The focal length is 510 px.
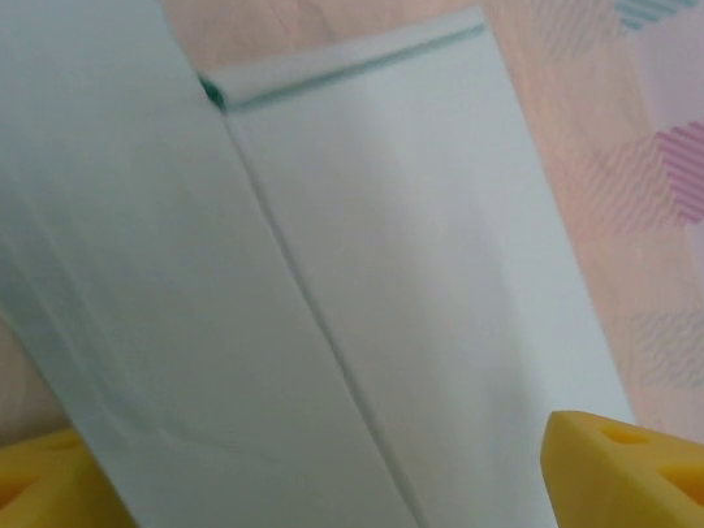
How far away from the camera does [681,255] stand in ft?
1.354

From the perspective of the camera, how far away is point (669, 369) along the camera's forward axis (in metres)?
0.350

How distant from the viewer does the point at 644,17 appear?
16.14 inches

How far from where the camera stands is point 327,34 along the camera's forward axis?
0.157 meters

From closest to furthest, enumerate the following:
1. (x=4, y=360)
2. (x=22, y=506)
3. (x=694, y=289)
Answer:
(x=22, y=506), (x=4, y=360), (x=694, y=289)

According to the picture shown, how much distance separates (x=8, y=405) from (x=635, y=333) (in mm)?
324

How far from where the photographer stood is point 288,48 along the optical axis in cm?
14.5

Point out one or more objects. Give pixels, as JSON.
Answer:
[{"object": "box", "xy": [318, 258]}]

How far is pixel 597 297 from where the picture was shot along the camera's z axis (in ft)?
0.921

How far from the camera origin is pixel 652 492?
2.56 inches

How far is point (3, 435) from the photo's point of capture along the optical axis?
8.6 centimetres

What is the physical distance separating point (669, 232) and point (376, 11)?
0.334 metres

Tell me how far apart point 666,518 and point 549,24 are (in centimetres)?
29.3

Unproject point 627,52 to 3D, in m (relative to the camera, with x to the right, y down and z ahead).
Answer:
(0.214, -0.164, 0.395)

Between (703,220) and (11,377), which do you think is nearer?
(11,377)

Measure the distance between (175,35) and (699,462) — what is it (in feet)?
0.430

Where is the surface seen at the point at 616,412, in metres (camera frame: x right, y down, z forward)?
(0.083, 0.047, 0.164)

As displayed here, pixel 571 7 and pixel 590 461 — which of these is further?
pixel 571 7
